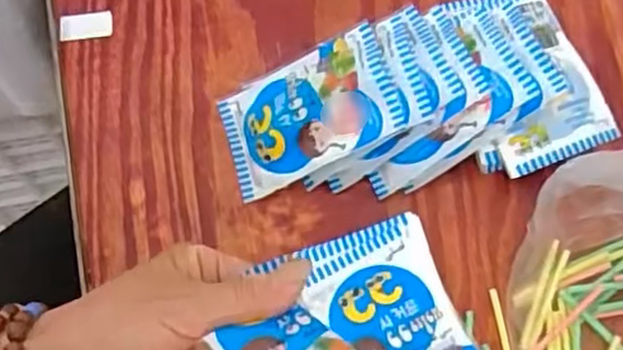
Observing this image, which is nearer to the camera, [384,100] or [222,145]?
[384,100]

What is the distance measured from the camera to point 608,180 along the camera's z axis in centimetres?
33.2

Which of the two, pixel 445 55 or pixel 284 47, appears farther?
pixel 284 47

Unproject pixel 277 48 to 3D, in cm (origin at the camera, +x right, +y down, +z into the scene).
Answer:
(-2.1, -7.9, 45.2)

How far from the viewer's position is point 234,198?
415mm

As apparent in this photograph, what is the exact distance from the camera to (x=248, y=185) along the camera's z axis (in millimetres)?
415

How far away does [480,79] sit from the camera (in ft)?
1.269

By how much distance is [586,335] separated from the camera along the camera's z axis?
38.3 cm

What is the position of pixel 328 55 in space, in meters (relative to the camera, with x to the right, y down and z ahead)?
(0.009, -0.066, 0.399)

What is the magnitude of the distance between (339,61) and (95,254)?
173 millimetres

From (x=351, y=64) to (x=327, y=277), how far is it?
0.377 ft

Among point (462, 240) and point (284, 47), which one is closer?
point (462, 240)

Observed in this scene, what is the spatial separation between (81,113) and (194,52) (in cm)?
7.8

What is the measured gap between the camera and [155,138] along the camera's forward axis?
1.395ft

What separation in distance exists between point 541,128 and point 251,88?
169 millimetres

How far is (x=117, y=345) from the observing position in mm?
300

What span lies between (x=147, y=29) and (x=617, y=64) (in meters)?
0.293

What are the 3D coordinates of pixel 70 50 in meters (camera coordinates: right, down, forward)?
(-0.150, -0.077, 0.445)

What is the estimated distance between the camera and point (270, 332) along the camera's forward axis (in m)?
0.307

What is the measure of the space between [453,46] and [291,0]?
0.392 ft

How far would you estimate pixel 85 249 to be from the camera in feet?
1.322
